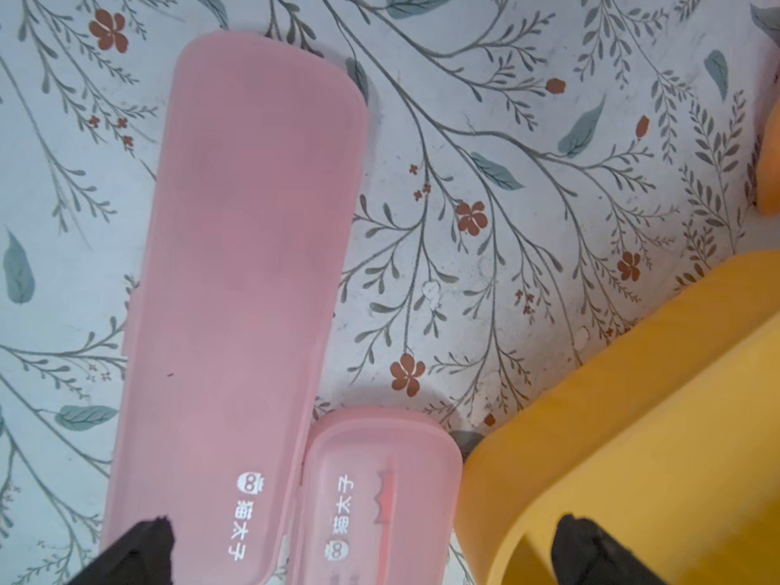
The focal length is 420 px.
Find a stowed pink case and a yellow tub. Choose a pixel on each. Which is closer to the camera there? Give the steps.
Stowed pink case: pixel (259, 175), depth: about 17.9 cm
Yellow tub: pixel (779, 439), depth: about 24.2 cm
Comparison: 17.9 < 24.2
Closer: stowed pink case
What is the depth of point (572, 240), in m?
0.209
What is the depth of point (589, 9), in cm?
19.4
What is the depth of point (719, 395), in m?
0.231
